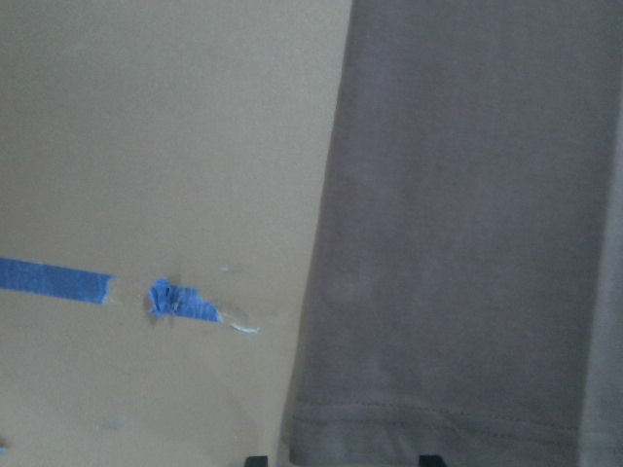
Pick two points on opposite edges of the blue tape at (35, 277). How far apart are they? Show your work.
Actual size ≈ 1.0 cm
Opposite edges: (52, 296), (57, 266)
Apparent size = √((57 - 52)² + (296 - 266)²) = 30 px
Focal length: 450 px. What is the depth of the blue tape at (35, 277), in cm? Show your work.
Depth = focal length · actual size / apparent size = 450 · 1.0 / 30 = 15.0 cm
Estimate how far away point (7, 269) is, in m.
0.150
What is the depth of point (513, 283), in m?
0.166
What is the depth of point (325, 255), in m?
0.160
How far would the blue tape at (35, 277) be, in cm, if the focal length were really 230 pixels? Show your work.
Depth = focal length · actual size / apparent size = 230 · 1.0 / 30 = 7.7 cm
